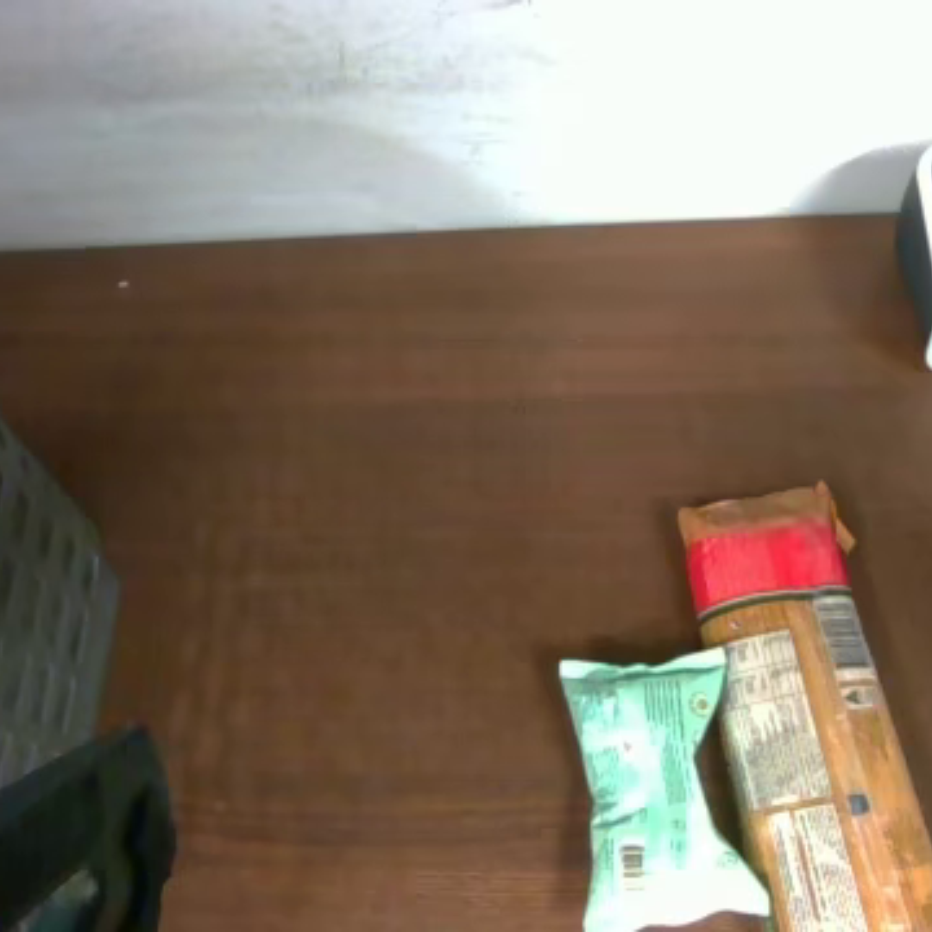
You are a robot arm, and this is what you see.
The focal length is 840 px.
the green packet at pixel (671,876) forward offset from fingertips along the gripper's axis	191 mm
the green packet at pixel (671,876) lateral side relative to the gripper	right
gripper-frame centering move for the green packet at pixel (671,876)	right: 39 mm, then down: 263 mm
